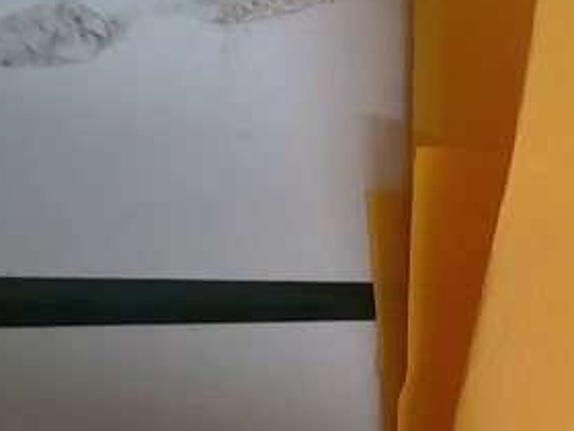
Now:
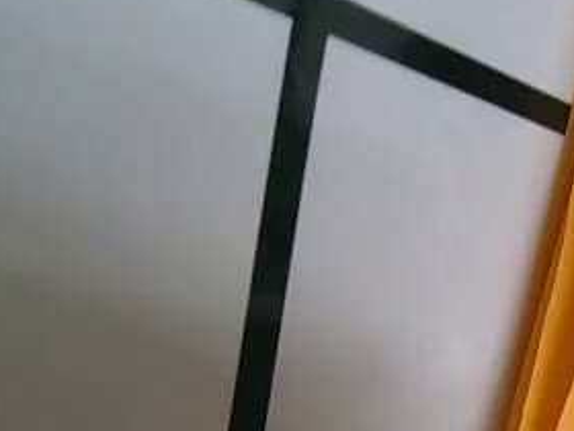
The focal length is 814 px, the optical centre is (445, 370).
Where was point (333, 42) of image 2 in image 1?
out of view
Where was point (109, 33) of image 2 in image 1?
out of view
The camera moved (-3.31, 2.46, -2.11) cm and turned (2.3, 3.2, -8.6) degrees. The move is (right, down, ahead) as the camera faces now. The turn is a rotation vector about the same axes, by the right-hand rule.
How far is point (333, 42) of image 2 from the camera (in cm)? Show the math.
Match in image 1: out of view, so can't triangulate
Estimated depth: about 7.7 cm
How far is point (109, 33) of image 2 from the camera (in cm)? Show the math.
Match in image 1: out of view, so can't triangulate
Estimated depth: about 6.4 cm
